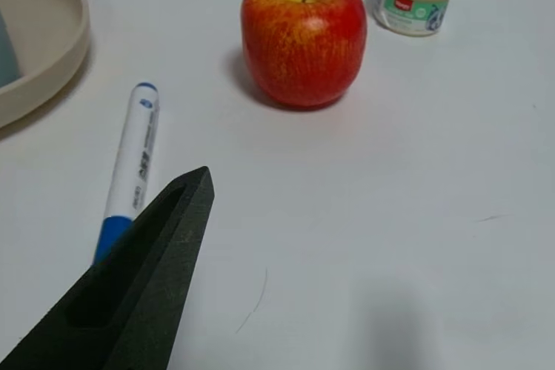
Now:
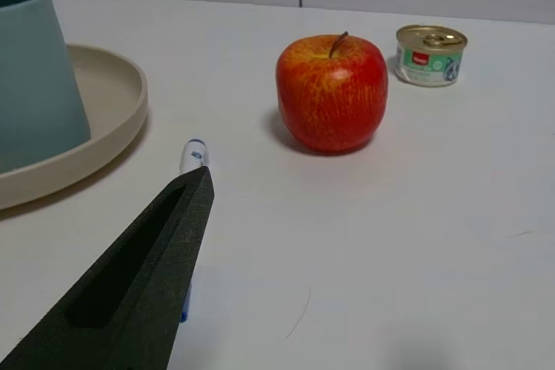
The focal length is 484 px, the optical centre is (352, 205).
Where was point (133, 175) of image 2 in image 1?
[74, 120]
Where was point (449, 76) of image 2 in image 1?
[432, 26]
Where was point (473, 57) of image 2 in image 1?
[460, 3]
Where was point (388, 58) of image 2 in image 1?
[368, 2]
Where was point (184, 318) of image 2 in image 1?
hidden
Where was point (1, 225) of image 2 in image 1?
out of view
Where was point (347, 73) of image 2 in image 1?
[322, 24]
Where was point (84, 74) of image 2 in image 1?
out of view
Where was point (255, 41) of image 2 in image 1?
out of view
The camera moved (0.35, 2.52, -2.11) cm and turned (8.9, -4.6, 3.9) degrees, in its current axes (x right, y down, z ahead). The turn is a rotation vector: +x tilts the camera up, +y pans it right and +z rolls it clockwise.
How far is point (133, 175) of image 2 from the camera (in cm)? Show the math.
Match in image 1: (74, 120)
Lens distortion: small
With the camera's turn undone = (74, 120) rotated by (-8.9, 4.6, -3.9) degrees = (124, 215)
Parallax in y = 215 - 175 = 40 px
Pixels from centre = 215 - 205 = 10 px
Depth = (focal length * move down - pixels from centre * move ahead) / parallax = (484 * 2.52 - 10 * (-2.11)) / 40 = (1219.68 - (-21.1)) / 40 = 1240.78 / 40 = 31.0 cm
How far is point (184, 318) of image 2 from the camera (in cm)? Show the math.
Match in image 1: hidden, so can't triangulate
Depth by eye: about 22.8 cm
